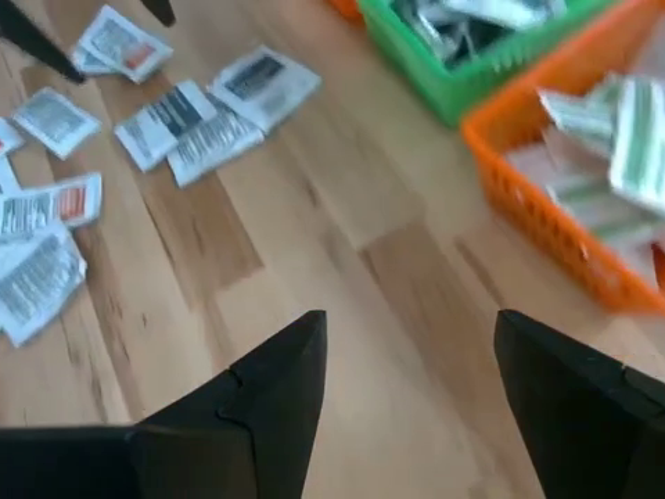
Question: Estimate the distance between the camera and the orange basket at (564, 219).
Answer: 160 mm.

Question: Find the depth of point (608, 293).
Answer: 176 mm.

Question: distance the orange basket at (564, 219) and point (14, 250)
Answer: 284 mm.

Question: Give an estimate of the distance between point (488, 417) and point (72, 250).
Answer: 233 mm.

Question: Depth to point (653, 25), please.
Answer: 213 mm.

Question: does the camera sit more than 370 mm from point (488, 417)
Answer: No.

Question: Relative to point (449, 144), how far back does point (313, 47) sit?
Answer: 48 mm.

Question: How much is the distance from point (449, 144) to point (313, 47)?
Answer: 116 mm.

